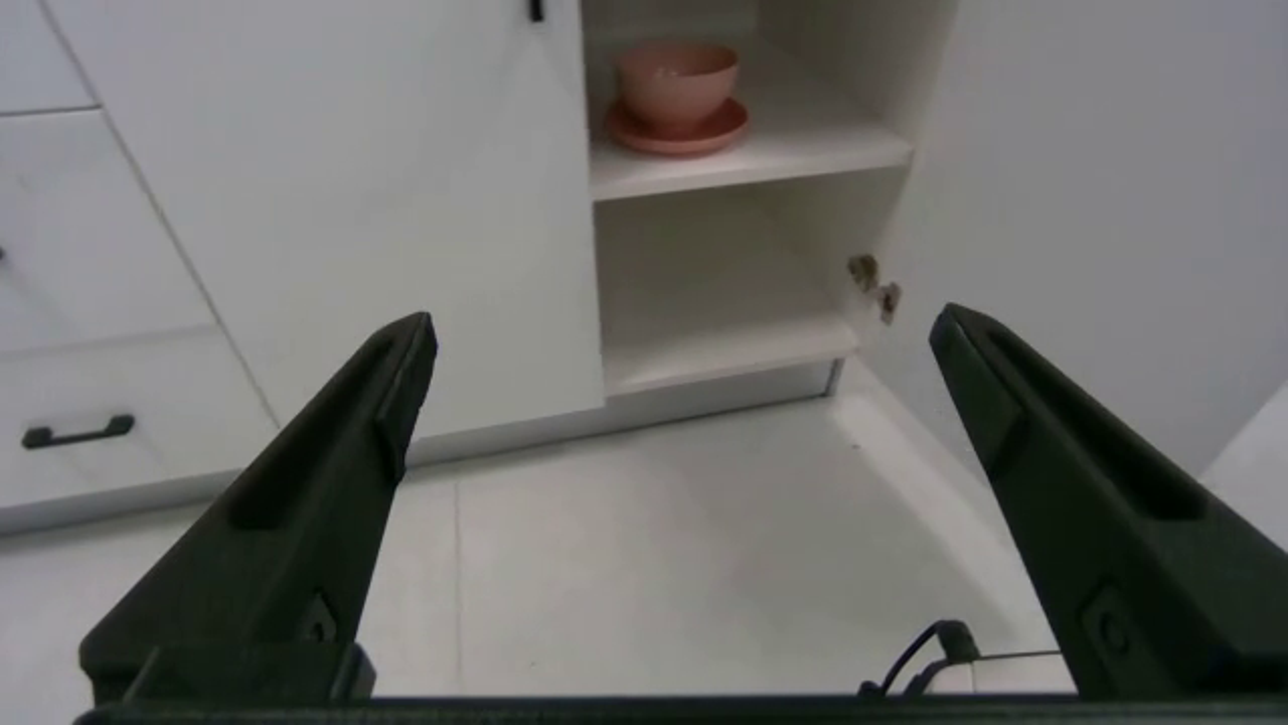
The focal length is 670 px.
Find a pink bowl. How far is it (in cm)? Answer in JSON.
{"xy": [681, 93], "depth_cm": 69.6}
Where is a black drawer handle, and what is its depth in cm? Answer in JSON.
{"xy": [37, 440], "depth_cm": 68.5}
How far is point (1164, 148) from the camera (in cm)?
49.3
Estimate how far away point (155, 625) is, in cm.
6.7
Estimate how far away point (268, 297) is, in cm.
64.1
